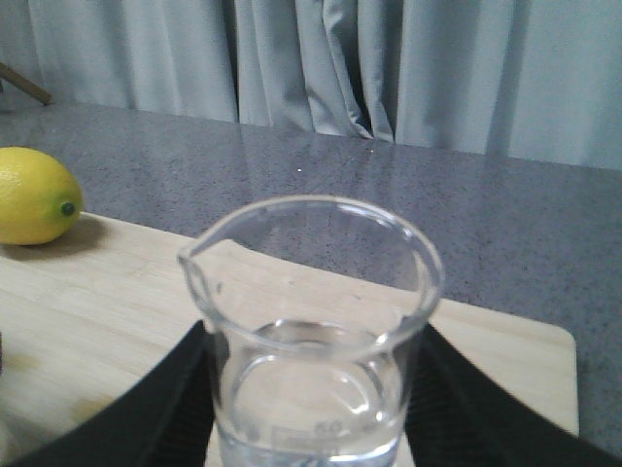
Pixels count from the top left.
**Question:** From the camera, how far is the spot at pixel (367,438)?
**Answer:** about 11.7 centimetres

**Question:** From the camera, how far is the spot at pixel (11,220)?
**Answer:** about 28.8 centimetres

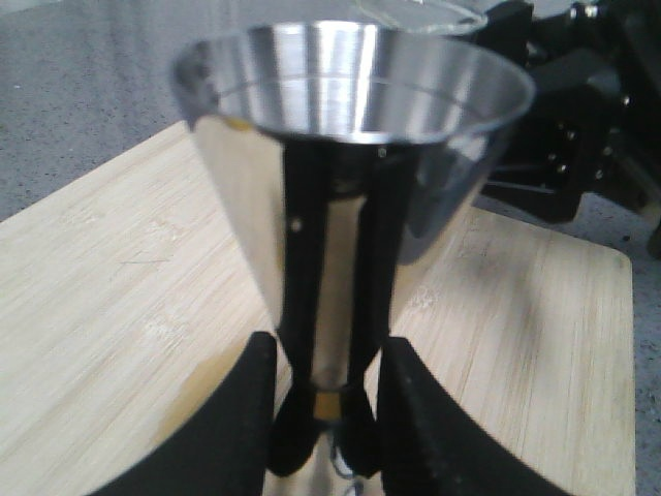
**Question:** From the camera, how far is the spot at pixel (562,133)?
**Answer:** about 16.2 centimetres

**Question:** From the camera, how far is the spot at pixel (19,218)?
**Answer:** about 24.3 centimetres

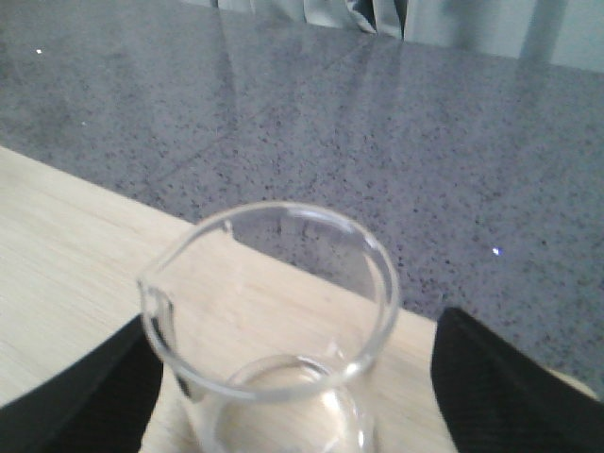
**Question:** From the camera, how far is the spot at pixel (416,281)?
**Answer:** about 19.5 centimetres

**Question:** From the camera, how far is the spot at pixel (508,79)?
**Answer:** about 36.5 centimetres

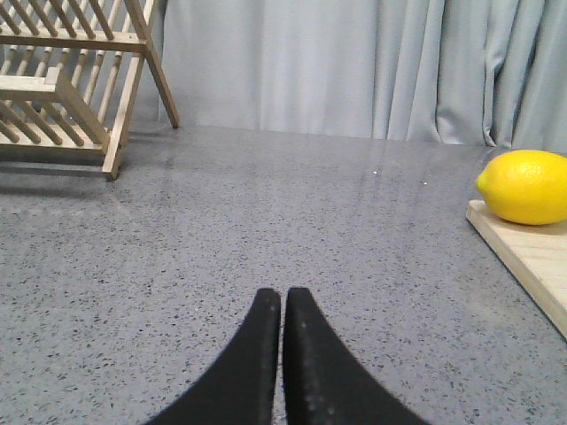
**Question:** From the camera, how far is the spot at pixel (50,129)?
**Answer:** about 45.2 centimetres

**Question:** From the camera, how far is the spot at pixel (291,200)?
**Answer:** about 46.1 centimetres

